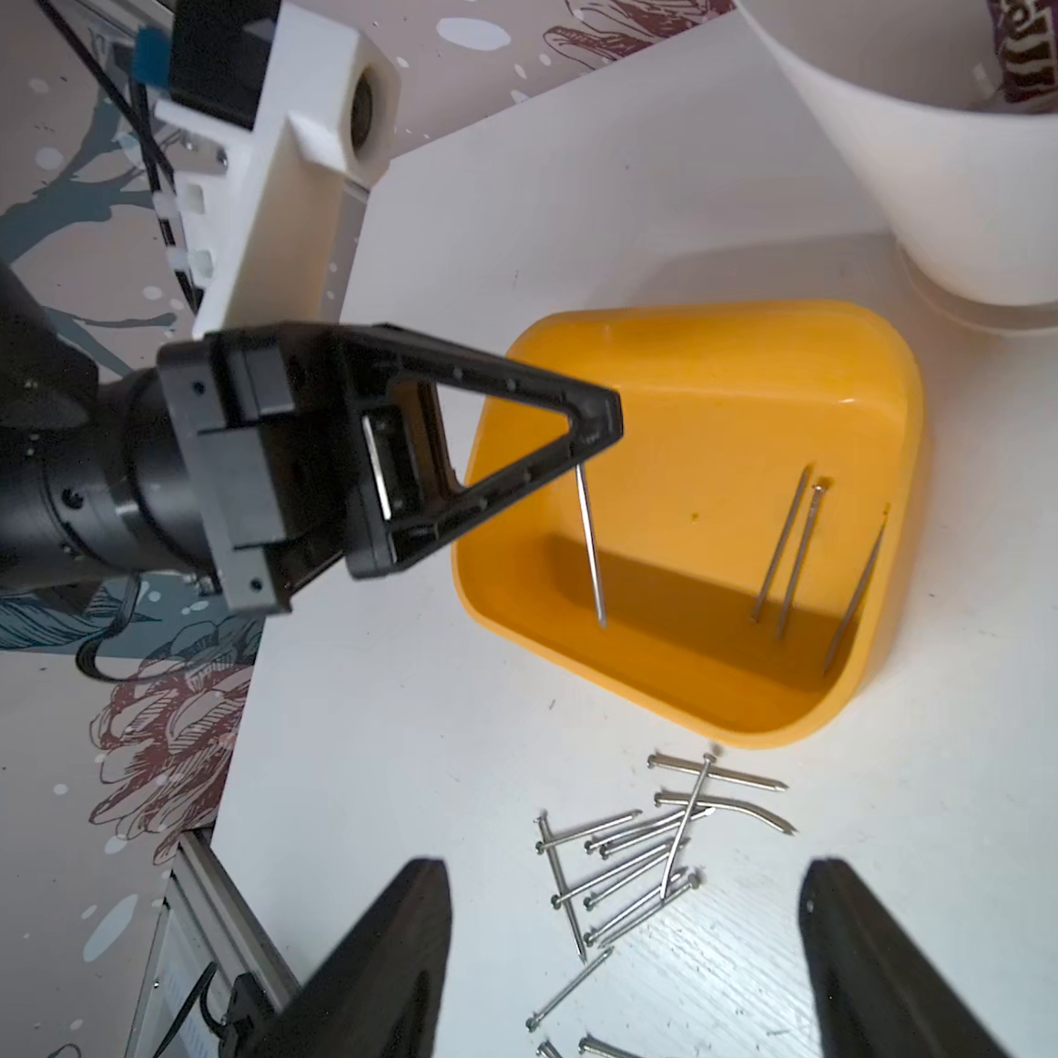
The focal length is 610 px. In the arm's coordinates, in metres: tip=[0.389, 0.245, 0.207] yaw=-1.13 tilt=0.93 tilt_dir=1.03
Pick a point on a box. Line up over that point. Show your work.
Box: pixel (703, 529)
Spot straight below the gripper: (918, 789)
Offset right in the picture ≈ -0.092 m
Offset up in the picture ≈ 0.116 m
Picture right, in the arm's axes = (cos(yaw), sin(yaw)) = (cos(-1.13), sin(-1.13)) = (0.427, -0.904)
Picture up, in the arm's axes = (-sin(yaw), cos(yaw)) = (0.904, 0.427)
Move = offset right × picture right + offset up × picture up = -0.092 × (0.427, -0.904) + 0.116 × (0.904, 0.427) = (0.066, 0.133) m
Target = tip + move = (0.389, 0.245) + (0.066, 0.133) = (0.455, 0.378) m
Distance to move = √(0.066² + 0.133²) = 0.148 m
Lined up before the move (within 0.02 m)? 0.148 ≥ 0.02, so no
